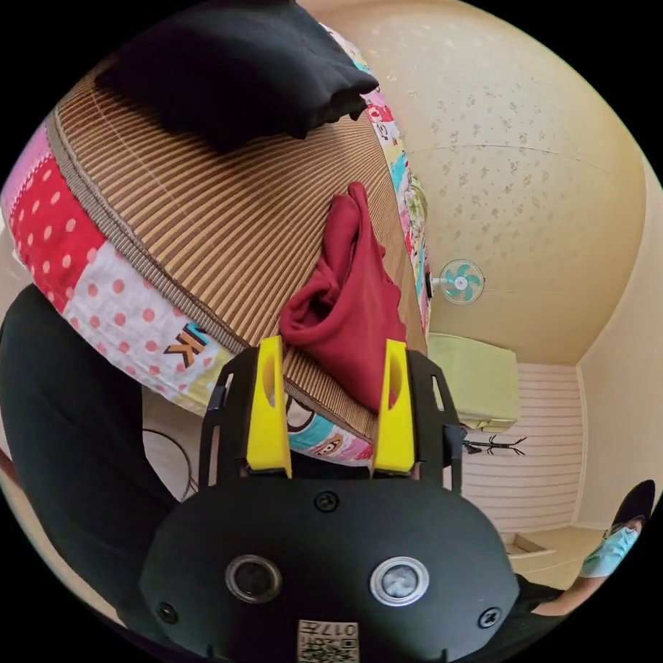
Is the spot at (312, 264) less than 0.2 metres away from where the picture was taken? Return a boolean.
false
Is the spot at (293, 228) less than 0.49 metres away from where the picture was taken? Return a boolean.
true
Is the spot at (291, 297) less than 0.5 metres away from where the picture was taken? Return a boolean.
true
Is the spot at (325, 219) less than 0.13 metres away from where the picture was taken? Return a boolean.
false
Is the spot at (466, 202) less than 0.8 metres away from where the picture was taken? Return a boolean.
false
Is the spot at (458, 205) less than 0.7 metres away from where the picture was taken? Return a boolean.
false
